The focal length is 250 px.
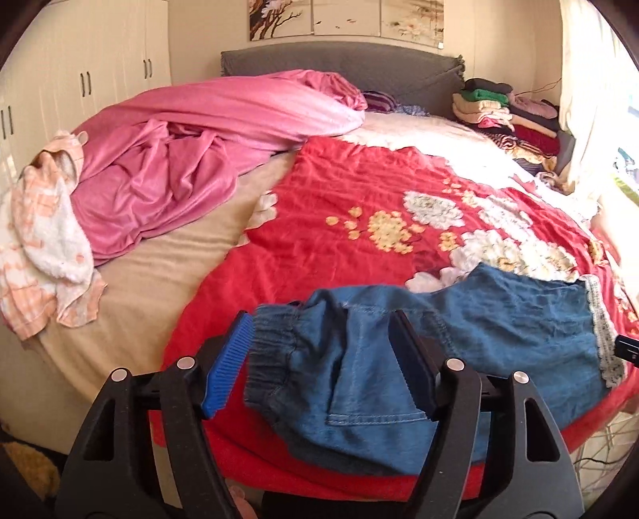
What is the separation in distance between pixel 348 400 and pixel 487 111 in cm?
197.6

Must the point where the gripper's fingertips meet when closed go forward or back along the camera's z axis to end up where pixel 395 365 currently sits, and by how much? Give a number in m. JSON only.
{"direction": "forward", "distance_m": 0.050}

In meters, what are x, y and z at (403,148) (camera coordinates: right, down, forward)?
(0.251, -0.314, 0.654)

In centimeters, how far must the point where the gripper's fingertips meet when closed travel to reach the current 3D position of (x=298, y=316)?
5.3

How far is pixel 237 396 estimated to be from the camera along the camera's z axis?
17.5 cm

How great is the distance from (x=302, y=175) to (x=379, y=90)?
5.752ft

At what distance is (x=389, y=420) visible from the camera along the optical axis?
14.5 centimetres

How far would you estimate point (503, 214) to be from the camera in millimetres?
402

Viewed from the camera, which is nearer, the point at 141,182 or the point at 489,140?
the point at 141,182

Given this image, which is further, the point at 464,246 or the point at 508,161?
the point at 508,161

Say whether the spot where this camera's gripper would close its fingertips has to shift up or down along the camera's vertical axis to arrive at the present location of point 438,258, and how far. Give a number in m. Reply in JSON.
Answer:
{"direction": "up", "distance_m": 0.030}

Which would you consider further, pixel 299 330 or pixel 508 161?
pixel 508 161

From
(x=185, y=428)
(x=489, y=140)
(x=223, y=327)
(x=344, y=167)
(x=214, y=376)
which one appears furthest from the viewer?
(x=489, y=140)

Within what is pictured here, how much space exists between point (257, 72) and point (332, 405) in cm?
233.8

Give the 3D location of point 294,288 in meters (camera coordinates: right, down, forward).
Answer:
(-0.027, 0.038, 0.273)

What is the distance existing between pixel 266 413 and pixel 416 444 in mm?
115

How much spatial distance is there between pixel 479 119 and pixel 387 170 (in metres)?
1.457

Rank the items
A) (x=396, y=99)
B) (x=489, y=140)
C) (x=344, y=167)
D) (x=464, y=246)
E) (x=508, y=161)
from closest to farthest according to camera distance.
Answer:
(x=464, y=246) < (x=344, y=167) < (x=508, y=161) < (x=489, y=140) < (x=396, y=99)

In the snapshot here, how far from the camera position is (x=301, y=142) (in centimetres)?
69.2

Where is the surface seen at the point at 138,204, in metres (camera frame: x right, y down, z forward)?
(-0.339, -0.094, 0.366)

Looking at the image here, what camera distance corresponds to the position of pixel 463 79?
1460mm

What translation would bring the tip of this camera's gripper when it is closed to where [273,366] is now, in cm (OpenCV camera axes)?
(-3.1, 4.5, 2.8)

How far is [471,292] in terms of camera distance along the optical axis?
23.7 cm

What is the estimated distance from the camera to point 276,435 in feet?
0.506

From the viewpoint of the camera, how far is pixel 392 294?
22.4 cm

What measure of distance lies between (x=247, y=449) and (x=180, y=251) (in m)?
0.297

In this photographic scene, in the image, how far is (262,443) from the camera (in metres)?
0.149
